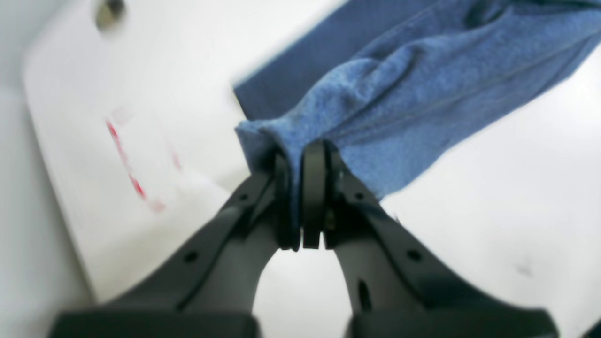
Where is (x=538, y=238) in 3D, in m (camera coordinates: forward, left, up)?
(0.242, -0.225, -0.065)

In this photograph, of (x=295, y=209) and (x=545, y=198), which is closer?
(x=295, y=209)

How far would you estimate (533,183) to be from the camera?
0.813 feet

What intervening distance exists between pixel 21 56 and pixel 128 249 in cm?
48.8

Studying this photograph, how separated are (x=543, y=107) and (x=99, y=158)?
60.0 centimetres

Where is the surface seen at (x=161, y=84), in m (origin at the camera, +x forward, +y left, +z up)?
(0.391, 0.222, 0.135)

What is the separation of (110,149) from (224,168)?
22.0cm

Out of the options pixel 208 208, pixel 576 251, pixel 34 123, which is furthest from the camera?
pixel 34 123

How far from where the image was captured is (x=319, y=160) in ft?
0.315

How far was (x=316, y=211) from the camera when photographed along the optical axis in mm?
94

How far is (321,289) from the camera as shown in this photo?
11.75 inches

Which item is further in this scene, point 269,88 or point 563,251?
point 269,88

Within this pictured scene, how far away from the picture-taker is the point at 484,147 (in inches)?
10.30

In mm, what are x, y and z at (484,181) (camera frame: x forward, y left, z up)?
(259, -183, -10)

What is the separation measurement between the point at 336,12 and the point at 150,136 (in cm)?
31.8

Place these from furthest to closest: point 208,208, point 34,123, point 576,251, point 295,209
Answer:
point 34,123 → point 208,208 → point 576,251 → point 295,209

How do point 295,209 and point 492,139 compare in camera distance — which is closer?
point 295,209

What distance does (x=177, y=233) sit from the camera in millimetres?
360

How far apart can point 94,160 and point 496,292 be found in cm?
58.3

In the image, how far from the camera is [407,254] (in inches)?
2.50

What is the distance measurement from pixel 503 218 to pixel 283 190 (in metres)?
0.263

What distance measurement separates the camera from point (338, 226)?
95 millimetres

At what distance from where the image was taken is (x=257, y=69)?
1.123 feet
